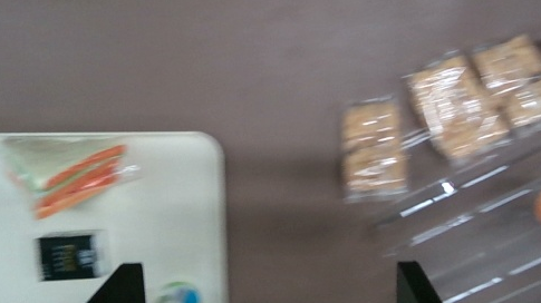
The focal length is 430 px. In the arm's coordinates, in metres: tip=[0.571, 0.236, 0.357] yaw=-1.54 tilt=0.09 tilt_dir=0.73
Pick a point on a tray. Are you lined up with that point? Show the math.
Tray: pixel (163, 197)
Where the gripper would land: (312, 143)
Error right in the picture: about -0.185 m
Error up in the picture: about -0.063 m
Picture right, in the arm's axes = (cos(yaw), sin(yaw)) = (cos(-1.54), sin(-1.54)) = (0.031, -1.000)
Picture up, in the arm's axes = (-sin(yaw), cos(yaw)) = (1.000, 0.031)
Move = error right * picture right + error up * picture up = -0.185 * (0.031, -1.000) + (-0.063) * (1.000, 0.031) = (-0.069, 0.183) m
New position = tip + move = (0.571, 0.236) + (-0.069, 0.183) = (0.502, 0.419) m
Distance to move = sqrt((-0.069)^2 + 0.183^2) = 0.196 m
Lined up (within 0.02 m)? 0.196 >= 0.02, so no
